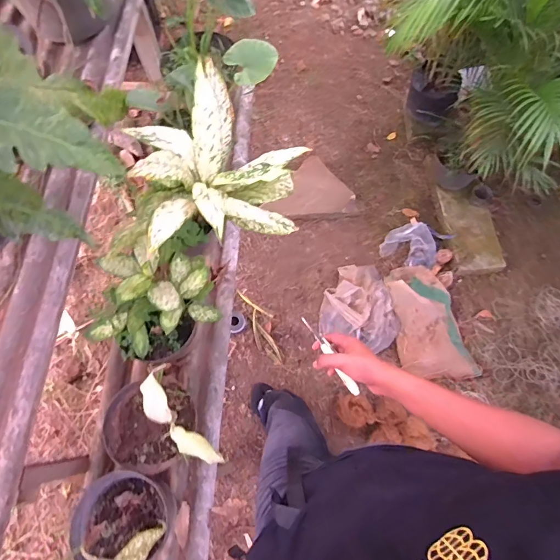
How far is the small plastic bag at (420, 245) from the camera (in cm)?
169.7
